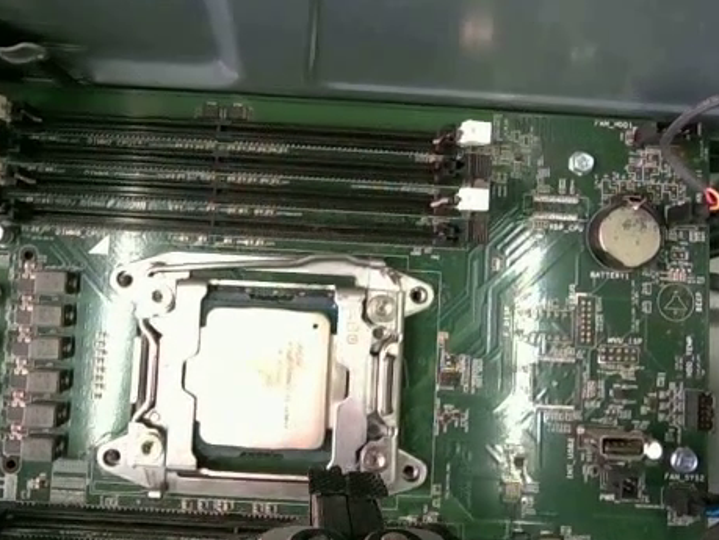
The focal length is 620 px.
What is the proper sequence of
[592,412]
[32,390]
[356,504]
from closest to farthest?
[356,504]
[32,390]
[592,412]

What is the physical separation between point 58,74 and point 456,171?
13.3 cm

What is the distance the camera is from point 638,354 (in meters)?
0.211

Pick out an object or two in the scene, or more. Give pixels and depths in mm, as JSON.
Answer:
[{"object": "green board", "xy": [544, 343], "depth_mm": 208}, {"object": "cpu cover", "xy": [165, 379], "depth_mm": 189}]

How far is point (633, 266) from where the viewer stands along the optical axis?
207 mm

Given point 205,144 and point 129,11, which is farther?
point 205,144

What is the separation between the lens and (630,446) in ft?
0.641

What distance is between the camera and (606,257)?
207 mm

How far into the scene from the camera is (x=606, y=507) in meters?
0.207

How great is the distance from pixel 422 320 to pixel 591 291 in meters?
0.057

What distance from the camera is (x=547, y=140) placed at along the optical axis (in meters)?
0.212

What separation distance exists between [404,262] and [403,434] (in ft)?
0.182

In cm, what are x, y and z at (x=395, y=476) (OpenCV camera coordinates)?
(1.1, 6.4, 19.6)

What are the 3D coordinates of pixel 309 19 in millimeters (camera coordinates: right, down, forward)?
(-13, -63, 153)

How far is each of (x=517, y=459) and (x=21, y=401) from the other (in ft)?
0.527

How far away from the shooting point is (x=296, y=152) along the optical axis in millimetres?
201

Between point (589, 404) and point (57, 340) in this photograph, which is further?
point (589, 404)

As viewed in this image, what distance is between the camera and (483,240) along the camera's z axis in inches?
7.90
